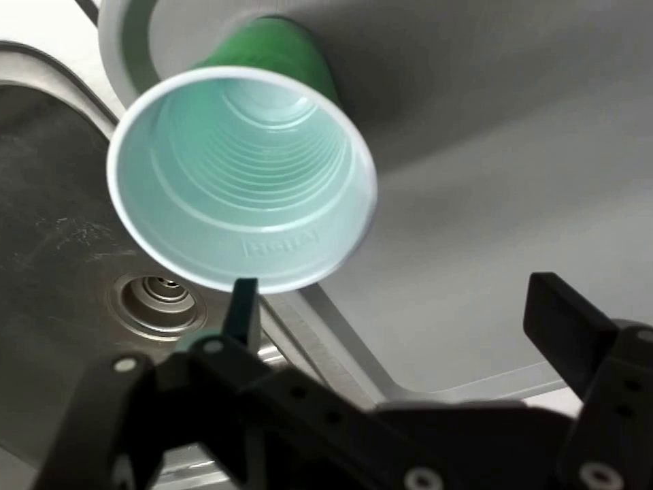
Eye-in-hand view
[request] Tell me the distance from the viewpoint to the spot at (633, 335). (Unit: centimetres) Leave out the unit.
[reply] 11.7
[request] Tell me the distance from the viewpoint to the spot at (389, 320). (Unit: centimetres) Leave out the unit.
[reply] 38.6
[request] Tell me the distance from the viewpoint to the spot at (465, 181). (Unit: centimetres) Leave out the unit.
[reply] 30.8
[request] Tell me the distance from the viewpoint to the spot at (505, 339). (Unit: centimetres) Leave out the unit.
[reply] 40.2
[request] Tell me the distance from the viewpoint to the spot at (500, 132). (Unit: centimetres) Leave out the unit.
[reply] 28.7
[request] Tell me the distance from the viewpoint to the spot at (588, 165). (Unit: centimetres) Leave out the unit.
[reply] 30.1
